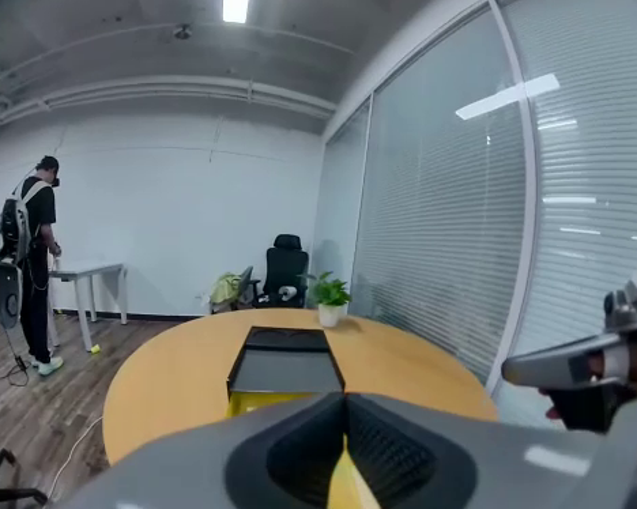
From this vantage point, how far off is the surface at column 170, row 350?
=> 46.9 centimetres
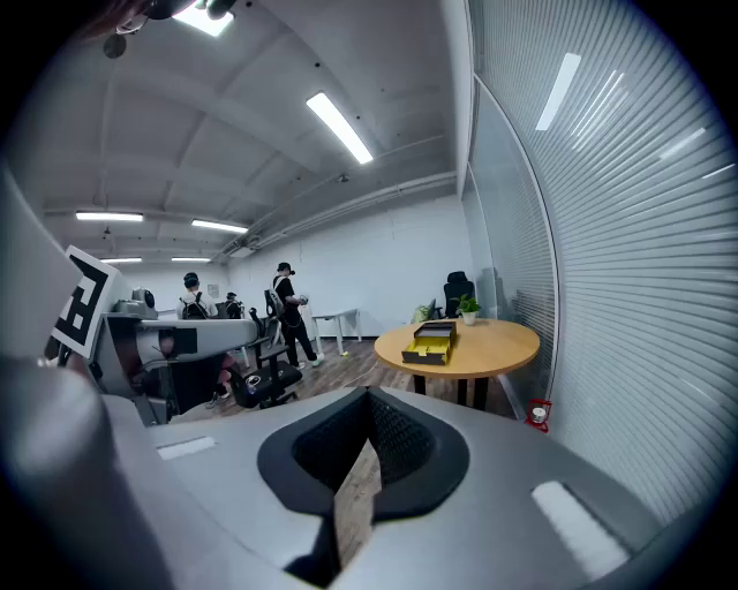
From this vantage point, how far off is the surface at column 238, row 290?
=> 575.1 centimetres
